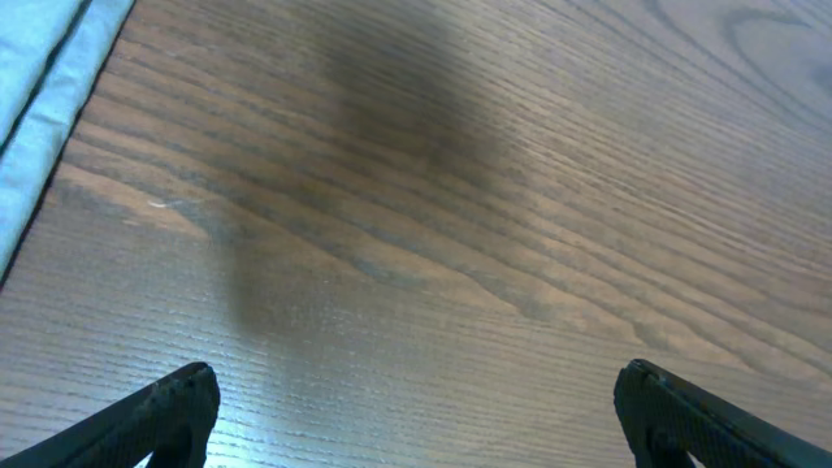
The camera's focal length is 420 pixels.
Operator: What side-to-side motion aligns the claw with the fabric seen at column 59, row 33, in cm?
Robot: Left: 14.8 cm.
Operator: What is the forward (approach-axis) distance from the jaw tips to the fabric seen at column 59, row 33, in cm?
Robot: About 12.0 cm.
